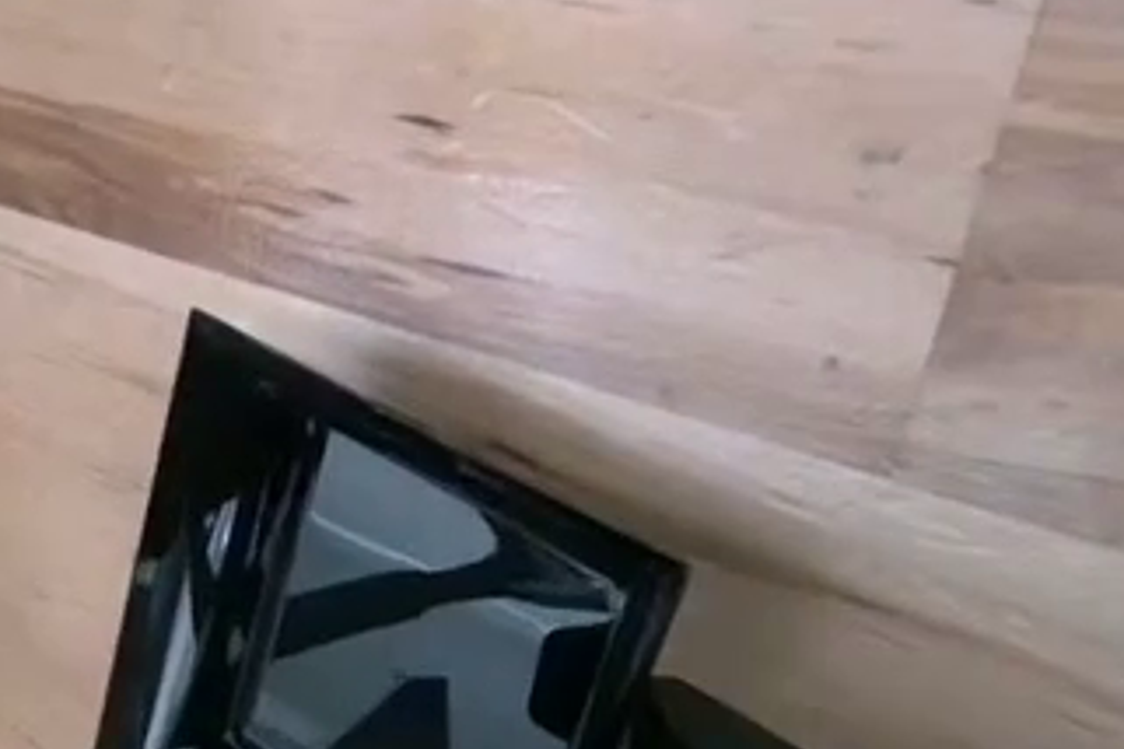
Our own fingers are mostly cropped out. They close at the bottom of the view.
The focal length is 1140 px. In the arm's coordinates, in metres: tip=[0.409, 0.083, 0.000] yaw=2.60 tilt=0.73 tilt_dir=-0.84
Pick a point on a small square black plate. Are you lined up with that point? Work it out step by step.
Small square black plate: pixel (362, 645)
Where the gripper would land if lowered straight down: (561, 717)
Error right in the image ≈ -0.025 m
Error up in the image ≈ 0.003 m
Image right, in the arm's axes = (cos(yaw), sin(yaw)) = (cos(2.60), sin(2.60)) = (-0.857, 0.516)
Image up, in the arm's axes = (-sin(yaw), cos(yaw)) = (-0.516, -0.857)
Move = error right × image right + error up × image up = -0.025 × (-0.857, 0.516) + 0.003 × (-0.516, -0.857) = (0.020, -0.015) m
New position = tip + move = (0.409, 0.083) + (0.020, -0.015) = (0.429, 0.068) m
Length of the move = √(0.020² + (-0.015)²) = 0.025 m
Lined up (within 0.02 m)? 0.025 ≥ 0.02, so no
